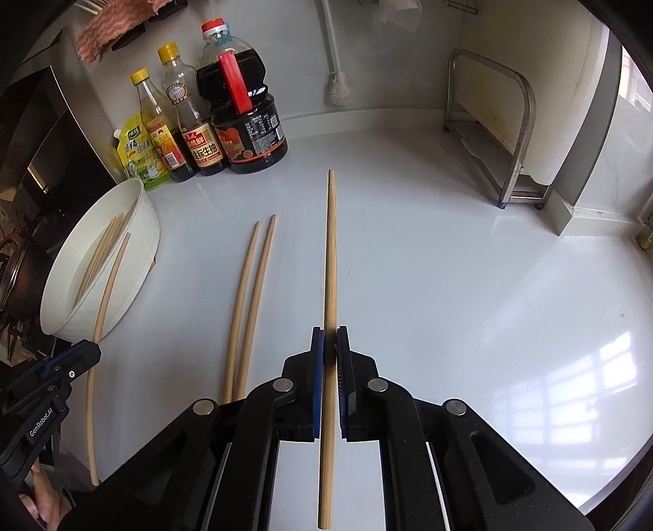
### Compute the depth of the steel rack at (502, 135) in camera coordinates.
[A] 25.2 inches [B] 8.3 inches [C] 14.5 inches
B

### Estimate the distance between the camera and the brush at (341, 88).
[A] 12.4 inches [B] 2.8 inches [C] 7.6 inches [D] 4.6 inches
A

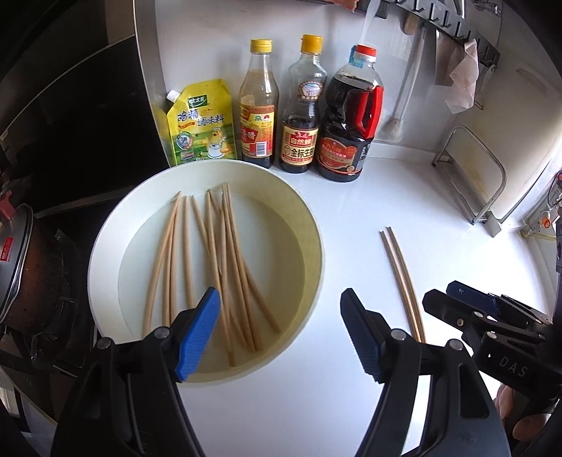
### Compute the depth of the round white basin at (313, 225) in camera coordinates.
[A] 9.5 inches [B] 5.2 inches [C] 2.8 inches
A

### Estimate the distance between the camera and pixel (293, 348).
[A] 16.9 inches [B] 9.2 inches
B

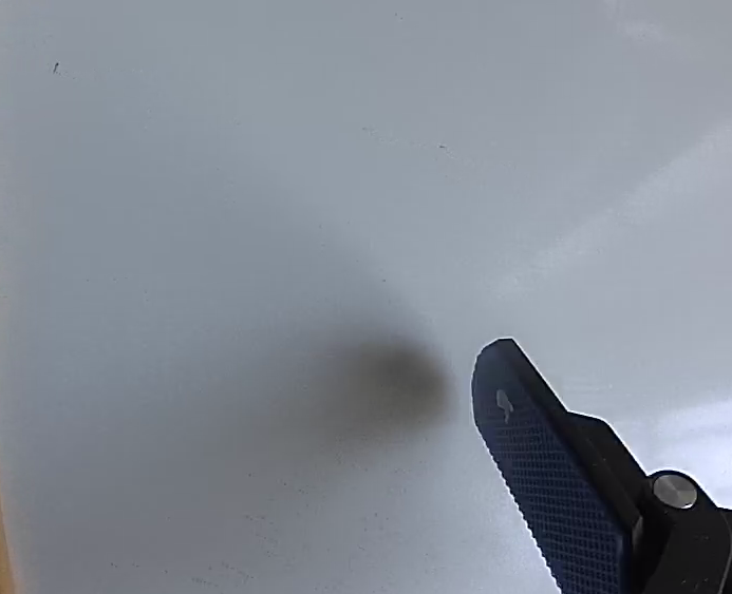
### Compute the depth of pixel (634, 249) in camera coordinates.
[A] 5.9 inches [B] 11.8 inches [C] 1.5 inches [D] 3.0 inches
A

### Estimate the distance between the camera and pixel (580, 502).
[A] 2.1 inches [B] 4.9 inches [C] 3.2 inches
C

